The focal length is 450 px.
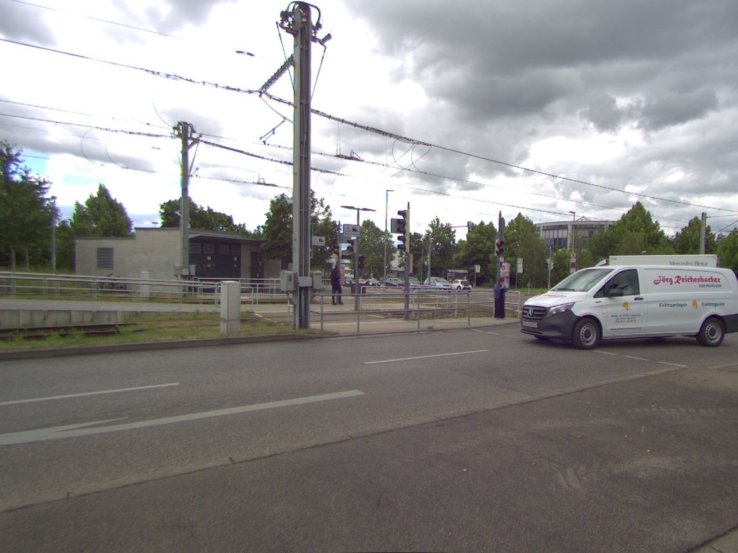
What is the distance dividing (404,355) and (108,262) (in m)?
27.7

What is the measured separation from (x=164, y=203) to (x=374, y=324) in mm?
44066

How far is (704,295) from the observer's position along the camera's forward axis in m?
10.3

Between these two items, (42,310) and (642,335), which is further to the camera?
(42,310)

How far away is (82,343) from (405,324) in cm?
766

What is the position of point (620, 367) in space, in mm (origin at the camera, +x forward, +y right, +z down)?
(7245, 4165, 1460)

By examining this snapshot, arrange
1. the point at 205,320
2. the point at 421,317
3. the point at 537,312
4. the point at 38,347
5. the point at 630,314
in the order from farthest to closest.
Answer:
the point at 421,317 → the point at 205,320 → the point at 537,312 → the point at 630,314 → the point at 38,347

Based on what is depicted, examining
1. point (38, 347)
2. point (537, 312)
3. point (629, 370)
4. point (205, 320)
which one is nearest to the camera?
point (629, 370)

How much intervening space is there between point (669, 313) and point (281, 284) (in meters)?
9.40

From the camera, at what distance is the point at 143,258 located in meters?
29.0

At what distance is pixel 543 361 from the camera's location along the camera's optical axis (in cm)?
787

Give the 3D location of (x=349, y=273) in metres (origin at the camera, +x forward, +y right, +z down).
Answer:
(44.45, -1.81, -0.22)

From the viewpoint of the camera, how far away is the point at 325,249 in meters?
35.6

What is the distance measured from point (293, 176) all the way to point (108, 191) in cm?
3964

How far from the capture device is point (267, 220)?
106 ft

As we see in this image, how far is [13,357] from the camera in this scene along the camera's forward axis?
8034 millimetres

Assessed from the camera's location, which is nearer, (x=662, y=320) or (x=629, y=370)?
(x=629, y=370)

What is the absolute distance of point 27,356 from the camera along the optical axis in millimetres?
8153

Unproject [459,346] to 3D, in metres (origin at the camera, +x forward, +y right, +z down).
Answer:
(9.40, 1.90, 1.41)

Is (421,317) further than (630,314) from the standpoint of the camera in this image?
Yes

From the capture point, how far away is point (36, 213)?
30883mm

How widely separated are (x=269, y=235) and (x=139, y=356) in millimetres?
25129

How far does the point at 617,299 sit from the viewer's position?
9.89m
